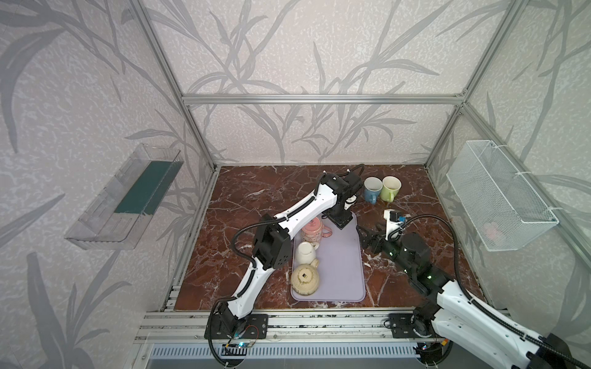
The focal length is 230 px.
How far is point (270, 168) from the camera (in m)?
1.229
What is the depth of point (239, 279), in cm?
86.0
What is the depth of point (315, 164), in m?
1.270
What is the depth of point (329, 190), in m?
0.631
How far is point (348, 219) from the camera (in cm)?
79.9
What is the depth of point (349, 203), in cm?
77.1
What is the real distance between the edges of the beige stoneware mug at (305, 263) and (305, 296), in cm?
10.7
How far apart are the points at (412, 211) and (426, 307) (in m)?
0.470
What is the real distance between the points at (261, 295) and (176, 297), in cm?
30.6
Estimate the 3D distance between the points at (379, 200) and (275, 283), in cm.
60.8
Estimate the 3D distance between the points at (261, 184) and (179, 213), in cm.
38.3
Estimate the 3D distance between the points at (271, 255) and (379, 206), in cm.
66.9
